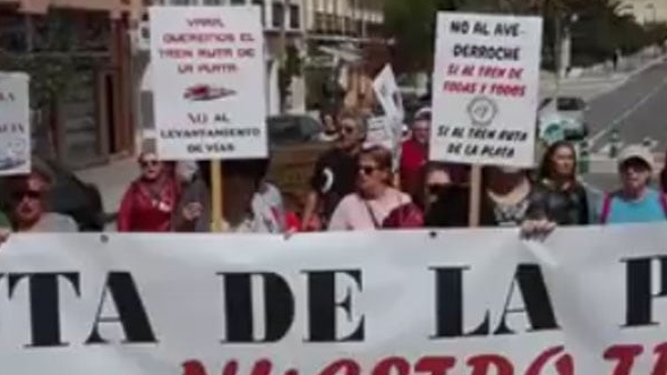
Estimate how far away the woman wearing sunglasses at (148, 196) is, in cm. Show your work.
Edges: (148, 151), (148, 232)
True span ≈ 33.4 cm
Span in pixels = 232 - 151 = 81 px
Focal length ≈ 1320 px
Depth = focal length · true span / span in pixels = 1320 · 33.4 / 81 = 544.3 cm
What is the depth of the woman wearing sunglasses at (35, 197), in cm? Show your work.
Edges: (12, 224), (77, 224)
True span ≈ 23.6 cm
Span in pixels = 77 - 12 = 65 px
Depth = focal length · true span / span in pixels = 1320 · 23.6 / 65 = 479.3 cm
